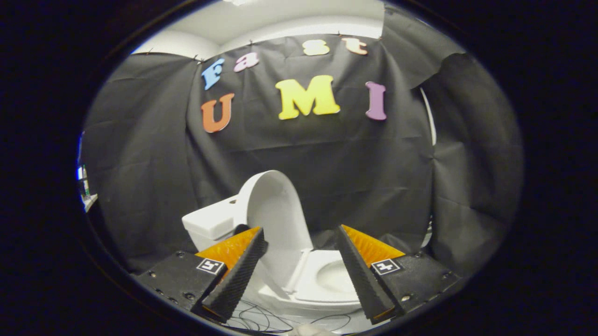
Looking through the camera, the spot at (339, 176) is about 39.2 inches away.
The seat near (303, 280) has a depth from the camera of 14.5 inches.
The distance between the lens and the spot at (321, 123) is 36.0 inches.
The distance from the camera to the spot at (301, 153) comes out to 38.7 inches.
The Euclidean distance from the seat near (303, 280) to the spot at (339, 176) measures 30.4 inches.
